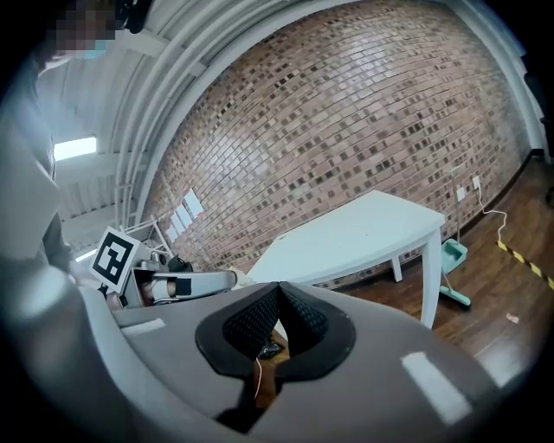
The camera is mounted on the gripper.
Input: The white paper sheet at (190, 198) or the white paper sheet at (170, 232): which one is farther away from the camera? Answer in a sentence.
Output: Of the white paper sheet at (190, 198) and the white paper sheet at (170, 232), the more remote from the camera is the white paper sheet at (170, 232).
